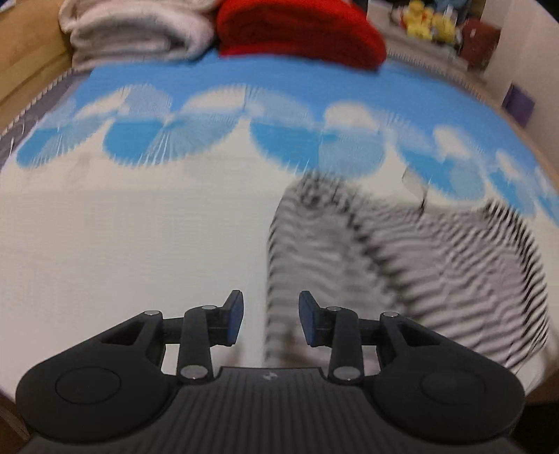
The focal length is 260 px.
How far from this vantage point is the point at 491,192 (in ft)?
1.516

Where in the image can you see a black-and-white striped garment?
(419,251)

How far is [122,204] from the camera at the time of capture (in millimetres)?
339

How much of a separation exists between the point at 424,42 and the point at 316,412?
1.661 meters

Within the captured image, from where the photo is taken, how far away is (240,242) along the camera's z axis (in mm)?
324

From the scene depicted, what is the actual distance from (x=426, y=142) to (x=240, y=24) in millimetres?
632

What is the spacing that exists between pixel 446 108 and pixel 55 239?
1134 millimetres

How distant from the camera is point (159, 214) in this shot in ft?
1.102

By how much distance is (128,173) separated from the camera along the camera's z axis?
375 mm

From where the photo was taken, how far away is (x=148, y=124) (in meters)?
0.453

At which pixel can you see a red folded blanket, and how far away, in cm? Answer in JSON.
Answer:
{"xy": [300, 31], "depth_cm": 62.9}

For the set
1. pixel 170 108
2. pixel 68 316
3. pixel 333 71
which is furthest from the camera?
pixel 333 71

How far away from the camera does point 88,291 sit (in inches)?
10.22

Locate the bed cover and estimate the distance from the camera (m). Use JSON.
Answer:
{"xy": [122, 244], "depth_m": 0.302}

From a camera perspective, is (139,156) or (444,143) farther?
(444,143)

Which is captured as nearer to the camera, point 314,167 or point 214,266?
point 214,266

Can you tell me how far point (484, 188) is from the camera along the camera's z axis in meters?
0.466

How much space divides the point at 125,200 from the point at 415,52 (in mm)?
1542

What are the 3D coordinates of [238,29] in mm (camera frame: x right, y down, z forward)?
(-107, -629, 620)

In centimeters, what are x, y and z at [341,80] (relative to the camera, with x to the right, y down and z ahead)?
(20.6, -46.4, 67.1)
